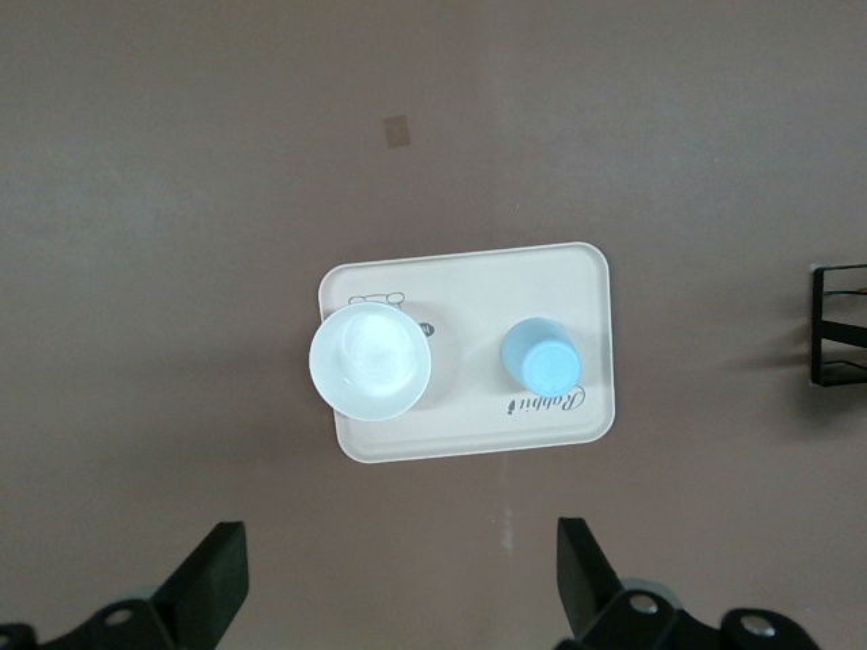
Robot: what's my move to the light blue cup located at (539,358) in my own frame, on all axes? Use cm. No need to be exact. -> Right by 10 centimetres, up by 1 centimetre and forward by 30 centimetres
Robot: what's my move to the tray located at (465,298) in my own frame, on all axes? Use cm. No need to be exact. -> Right by 4 centimetres, up by 6 centimetres and forward by 40 centimetres
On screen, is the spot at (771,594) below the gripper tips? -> Yes
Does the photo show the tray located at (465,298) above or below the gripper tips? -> Above
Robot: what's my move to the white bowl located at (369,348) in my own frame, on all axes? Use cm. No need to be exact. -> Left by 6 centimetres, up by 1 centimetre and forward by 39 centimetres
